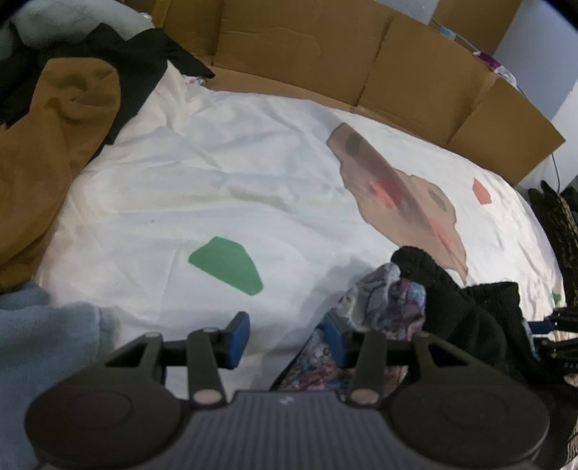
point (77, 254) z-depth:
16.1 cm
point (276, 368) z-depth:
15.9 cm
point (152, 357) z-depth:
7.1 cm
point (81, 294) z-depth:
14.8 cm
point (211, 72) z-depth:
37.9 cm
